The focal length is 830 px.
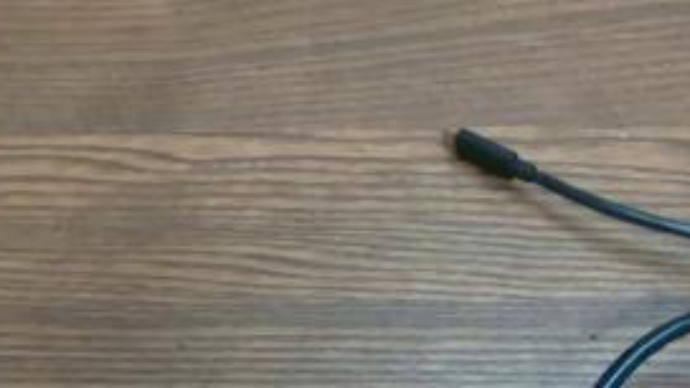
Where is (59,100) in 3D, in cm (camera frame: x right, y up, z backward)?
(-11.1, 3.7, -31.6)

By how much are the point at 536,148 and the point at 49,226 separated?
173mm

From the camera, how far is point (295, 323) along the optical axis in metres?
0.256

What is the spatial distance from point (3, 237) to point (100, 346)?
5.7 cm

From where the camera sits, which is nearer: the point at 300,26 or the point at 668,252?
the point at 668,252

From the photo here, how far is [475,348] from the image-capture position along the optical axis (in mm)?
251

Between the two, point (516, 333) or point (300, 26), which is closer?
point (516, 333)

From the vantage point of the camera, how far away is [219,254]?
27.1cm

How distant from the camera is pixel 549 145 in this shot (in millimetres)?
300

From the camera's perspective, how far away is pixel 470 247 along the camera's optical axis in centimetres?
27.3

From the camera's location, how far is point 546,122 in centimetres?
30.8

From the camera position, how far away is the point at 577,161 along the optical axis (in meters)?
0.296

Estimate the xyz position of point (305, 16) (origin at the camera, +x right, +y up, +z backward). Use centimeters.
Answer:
(-1.7, 7.6, -34.6)

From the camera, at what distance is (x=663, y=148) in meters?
0.300

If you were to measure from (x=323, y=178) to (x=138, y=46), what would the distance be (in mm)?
105

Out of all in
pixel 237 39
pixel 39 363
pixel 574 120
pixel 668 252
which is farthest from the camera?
pixel 237 39

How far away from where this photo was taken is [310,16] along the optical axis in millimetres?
346

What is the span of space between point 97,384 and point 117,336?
0.016 meters

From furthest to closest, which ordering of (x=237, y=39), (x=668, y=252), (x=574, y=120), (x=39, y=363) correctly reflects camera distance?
(x=237, y=39)
(x=574, y=120)
(x=668, y=252)
(x=39, y=363)

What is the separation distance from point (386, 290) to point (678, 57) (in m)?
0.164

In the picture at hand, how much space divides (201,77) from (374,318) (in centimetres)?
12.6

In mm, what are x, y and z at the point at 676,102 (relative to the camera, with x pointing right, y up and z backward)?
(127, 35, -314)
